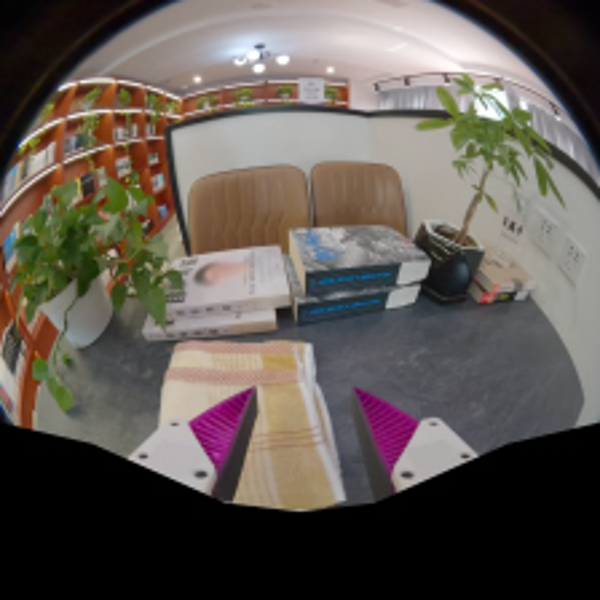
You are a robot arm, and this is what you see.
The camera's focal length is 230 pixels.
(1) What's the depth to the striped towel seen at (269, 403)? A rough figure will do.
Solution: I'd estimate 9 in.
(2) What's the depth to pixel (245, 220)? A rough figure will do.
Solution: I'd estimate 30 in.
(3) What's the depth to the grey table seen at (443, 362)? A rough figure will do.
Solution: I'd estimate 11 in.
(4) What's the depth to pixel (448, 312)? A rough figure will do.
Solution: I'd estimate 14 in.
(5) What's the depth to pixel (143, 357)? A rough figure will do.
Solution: I'd estimate 11 in.
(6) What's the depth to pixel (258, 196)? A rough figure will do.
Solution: I'd estimate 28 in.
